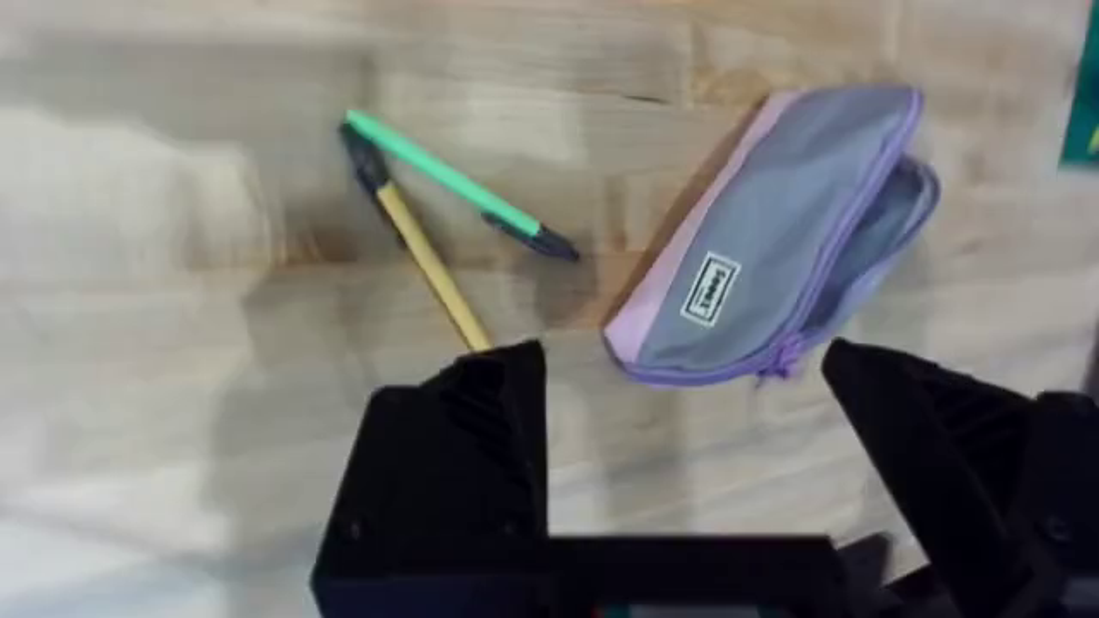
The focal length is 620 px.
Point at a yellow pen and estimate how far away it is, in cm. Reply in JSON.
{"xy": [430, 266], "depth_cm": 32.3}
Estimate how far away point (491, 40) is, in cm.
32.0
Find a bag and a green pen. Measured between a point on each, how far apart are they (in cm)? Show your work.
Bag: at (771, 241), depth ≈ 35.8 cm
Green pen: at (438, 172), depth ≈ 31.2 cm
Difference in the image plane ≈ 18.5 cm
Depth difference = 35.8 − 31.2 = 4.6 cm
Straight-line distance = √(difference in the image plane² + depth difference²) = √(18.5² + 4.6²) = 19.1 cm
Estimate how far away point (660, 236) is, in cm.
40.1
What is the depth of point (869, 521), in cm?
60.7
